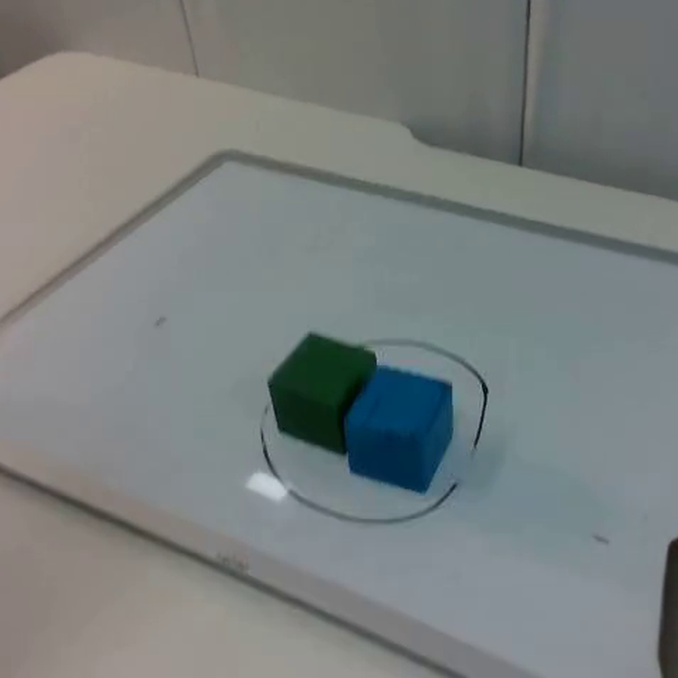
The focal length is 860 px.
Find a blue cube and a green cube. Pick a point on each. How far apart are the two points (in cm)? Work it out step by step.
Blue cube: pixel (400, 418), depth ≈ 48.0 cm
Green cube: pixel (314, 387), depth ≈ 50.7 cm
Difference across the image ≈ 5.3 cm
Depth difference = 50.7 − 48.0 = 2.7 cm
Distance = √(difference across the image² + depth difference²) = √(5.3² + 2.7²) = 5.9 cm
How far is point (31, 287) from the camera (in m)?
0.691
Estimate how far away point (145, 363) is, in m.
0.610
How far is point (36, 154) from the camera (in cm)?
85.8
